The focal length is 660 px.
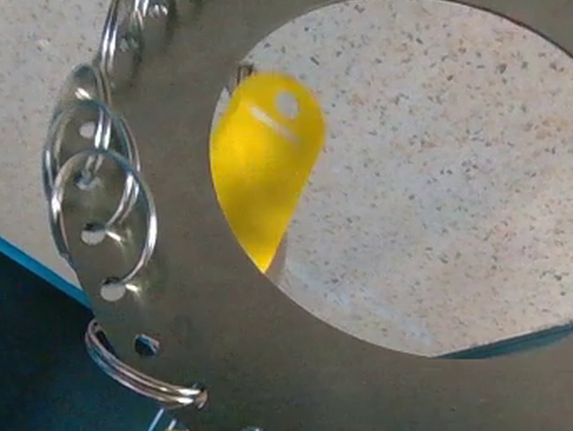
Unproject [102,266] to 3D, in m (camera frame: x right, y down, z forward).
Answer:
(-0.034, 0.010, 0.122)

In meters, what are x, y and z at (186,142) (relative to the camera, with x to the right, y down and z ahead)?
(-0.021, -0.015, 0.138)

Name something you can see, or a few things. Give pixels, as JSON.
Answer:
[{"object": "keyring", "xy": [441, 370]}]

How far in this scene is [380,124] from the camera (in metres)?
0.285

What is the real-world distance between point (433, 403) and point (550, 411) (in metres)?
0.021

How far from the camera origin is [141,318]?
121mm

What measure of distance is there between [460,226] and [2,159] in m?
0.347

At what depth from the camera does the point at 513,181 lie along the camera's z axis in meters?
0.273

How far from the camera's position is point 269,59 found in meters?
0.285

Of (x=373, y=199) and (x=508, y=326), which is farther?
(x=508, y=326)

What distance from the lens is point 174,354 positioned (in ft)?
0.390

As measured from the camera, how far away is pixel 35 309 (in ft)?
2.307

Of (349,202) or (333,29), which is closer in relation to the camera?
(333,29)

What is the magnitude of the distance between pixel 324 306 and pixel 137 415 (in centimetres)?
36.4

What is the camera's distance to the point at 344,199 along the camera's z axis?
0.338 m

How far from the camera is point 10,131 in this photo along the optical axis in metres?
0.450

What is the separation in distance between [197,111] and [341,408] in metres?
0.069

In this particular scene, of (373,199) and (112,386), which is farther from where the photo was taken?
(112,386)
